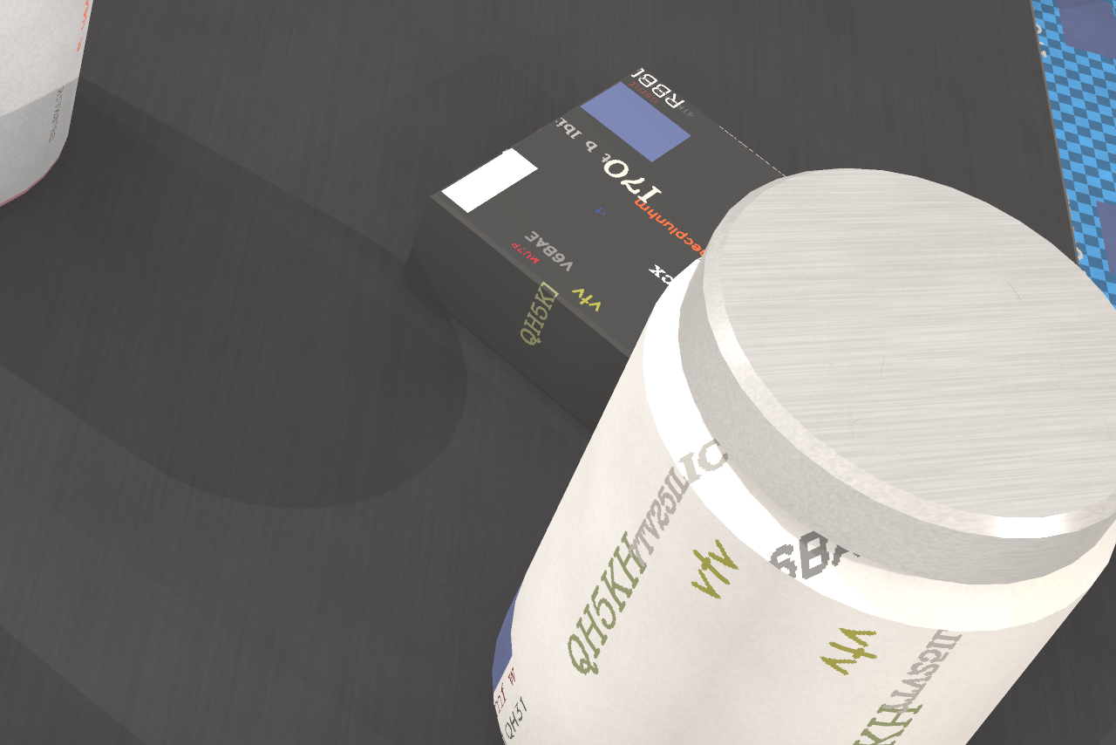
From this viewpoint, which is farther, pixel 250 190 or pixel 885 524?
pixel 250 190

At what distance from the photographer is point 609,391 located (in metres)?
0.432

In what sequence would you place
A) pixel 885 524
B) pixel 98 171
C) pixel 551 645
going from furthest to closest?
1. pixel 98 171
2. pixel 551 645
3. pixel 885 524

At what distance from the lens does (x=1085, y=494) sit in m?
0.308

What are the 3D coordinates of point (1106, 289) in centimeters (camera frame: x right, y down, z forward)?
(53.4, -8.1, 211.0)

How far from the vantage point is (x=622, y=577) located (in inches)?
13.13

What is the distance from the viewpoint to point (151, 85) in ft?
1.544

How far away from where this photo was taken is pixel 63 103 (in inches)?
16.80

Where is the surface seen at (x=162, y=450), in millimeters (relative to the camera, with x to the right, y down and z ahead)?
(-74, 15, 405)

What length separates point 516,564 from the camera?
0.412 m

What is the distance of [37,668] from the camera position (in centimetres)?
36.6

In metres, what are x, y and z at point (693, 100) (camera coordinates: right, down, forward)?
(0.033, -0.066, 0.525)

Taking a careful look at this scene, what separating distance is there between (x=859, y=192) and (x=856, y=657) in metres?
0.073

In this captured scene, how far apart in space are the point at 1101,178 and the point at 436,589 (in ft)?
6.348

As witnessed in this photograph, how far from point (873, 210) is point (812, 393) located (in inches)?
1.75

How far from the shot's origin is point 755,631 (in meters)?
0.318

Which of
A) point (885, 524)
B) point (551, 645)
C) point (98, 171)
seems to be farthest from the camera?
point (98, 171)

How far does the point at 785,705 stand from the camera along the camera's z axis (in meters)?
0.325

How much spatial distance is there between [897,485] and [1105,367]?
0.164 ft

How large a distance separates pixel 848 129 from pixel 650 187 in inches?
3.73

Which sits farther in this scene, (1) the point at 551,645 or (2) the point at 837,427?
(1) the point at 551,645

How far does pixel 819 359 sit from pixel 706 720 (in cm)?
6.2
